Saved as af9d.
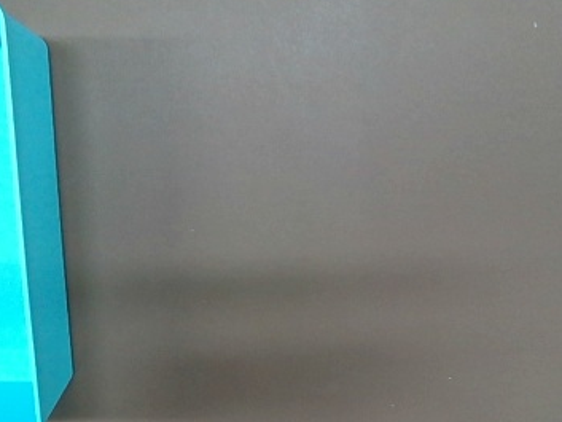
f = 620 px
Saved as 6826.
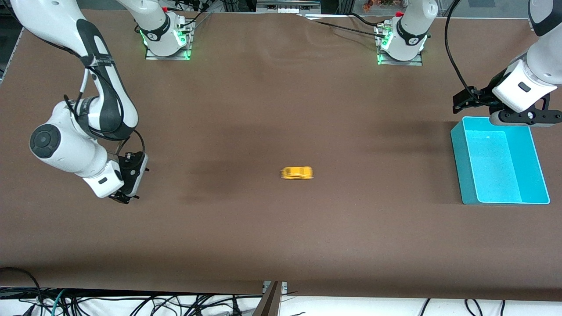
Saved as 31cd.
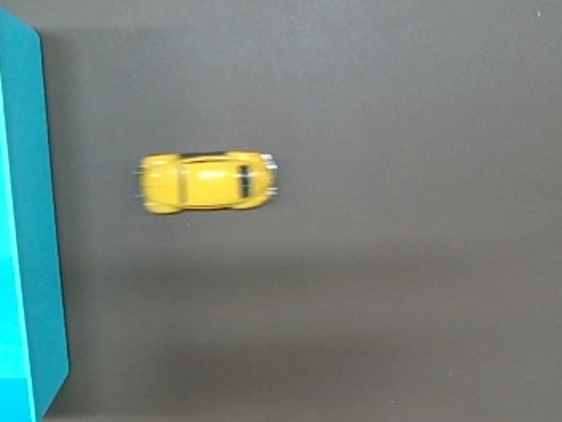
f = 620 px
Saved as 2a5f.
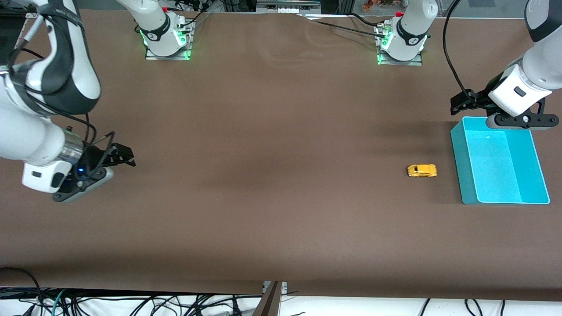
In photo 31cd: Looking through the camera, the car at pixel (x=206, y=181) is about 47.9 cm away.
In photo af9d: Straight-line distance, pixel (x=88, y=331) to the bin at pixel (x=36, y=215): 13.3 cm.
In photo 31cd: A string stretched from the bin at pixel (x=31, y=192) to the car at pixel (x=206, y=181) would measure 13.1 cm.
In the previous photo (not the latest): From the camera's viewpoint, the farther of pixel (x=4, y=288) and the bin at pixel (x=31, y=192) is pixel (x=4, y=288).
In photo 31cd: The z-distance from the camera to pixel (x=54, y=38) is 50.1 cm.
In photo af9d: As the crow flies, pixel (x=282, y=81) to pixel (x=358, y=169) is 9.6 cm.
